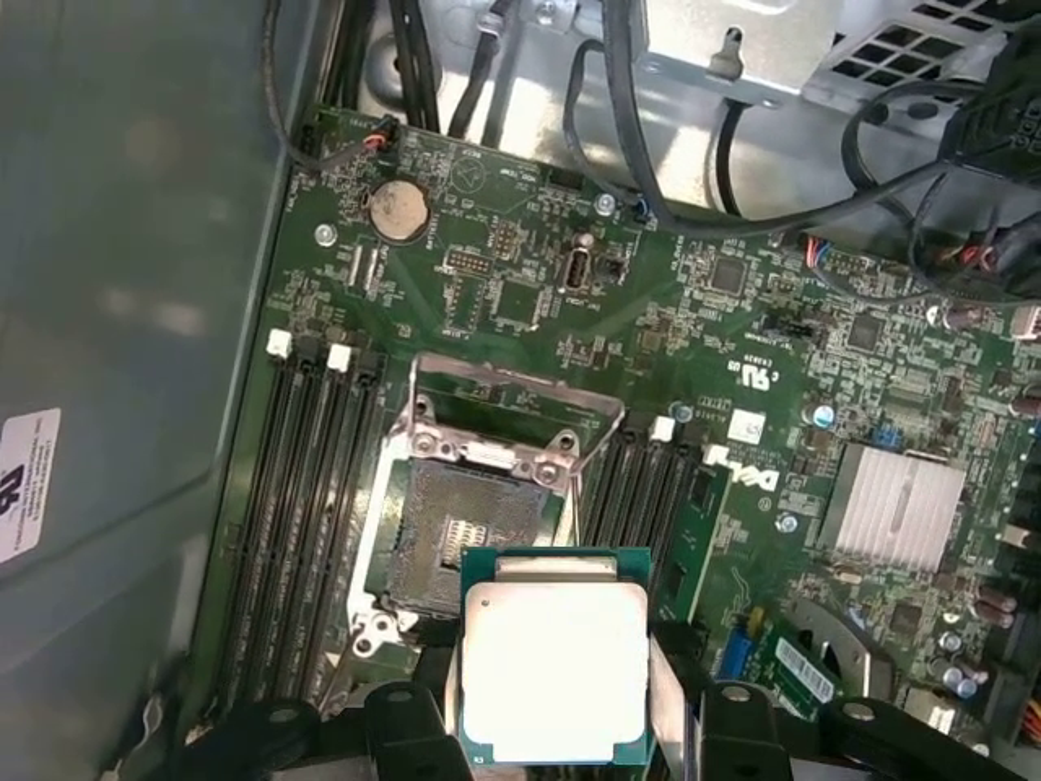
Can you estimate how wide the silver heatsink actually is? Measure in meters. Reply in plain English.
The silver heatsink measures 0.047 meters across.
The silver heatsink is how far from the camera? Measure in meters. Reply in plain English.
The distance between the camera and the silver heatsink comes out to 0.243 meters.
